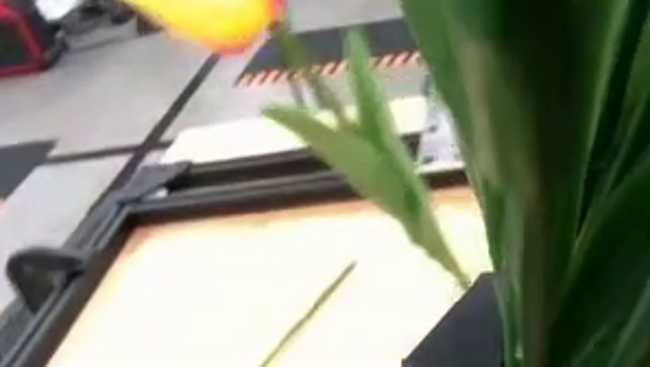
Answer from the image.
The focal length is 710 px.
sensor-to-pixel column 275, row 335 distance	53.9 cm
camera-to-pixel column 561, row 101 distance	6.7 cm
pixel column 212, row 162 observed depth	75.3 cm
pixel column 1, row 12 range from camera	411.4 cm
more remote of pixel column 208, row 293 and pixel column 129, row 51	pixel column 129, row 51
